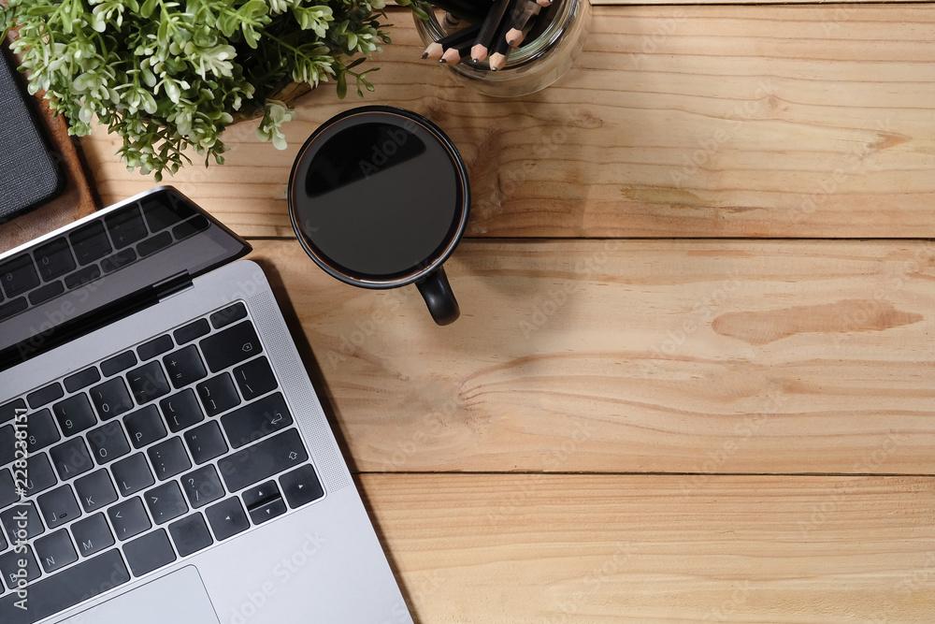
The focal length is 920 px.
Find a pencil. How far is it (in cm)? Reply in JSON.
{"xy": [449, 42], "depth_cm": 41.0}
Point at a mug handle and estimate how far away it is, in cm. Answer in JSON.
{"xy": [439, 297], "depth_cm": 41.5}
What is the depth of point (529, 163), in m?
0.473
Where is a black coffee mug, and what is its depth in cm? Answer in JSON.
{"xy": [381, 203], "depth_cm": 42.7}
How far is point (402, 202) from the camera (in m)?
0.427
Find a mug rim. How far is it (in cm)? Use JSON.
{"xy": [445, 243], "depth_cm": 42.6}
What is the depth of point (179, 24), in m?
0.340
